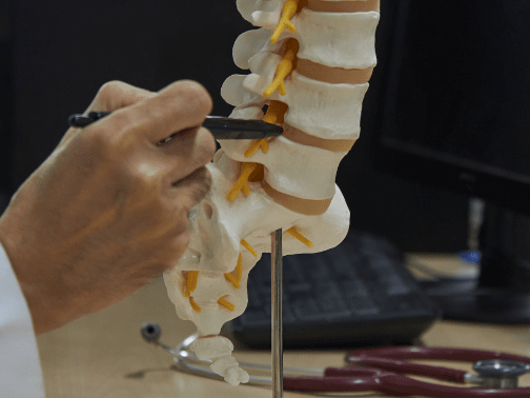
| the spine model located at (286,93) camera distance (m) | 0.815 |
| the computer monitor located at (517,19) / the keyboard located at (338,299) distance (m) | 0.284 |
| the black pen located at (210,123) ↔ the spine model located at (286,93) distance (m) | 0.050 |
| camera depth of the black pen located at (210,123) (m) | 0.805 |
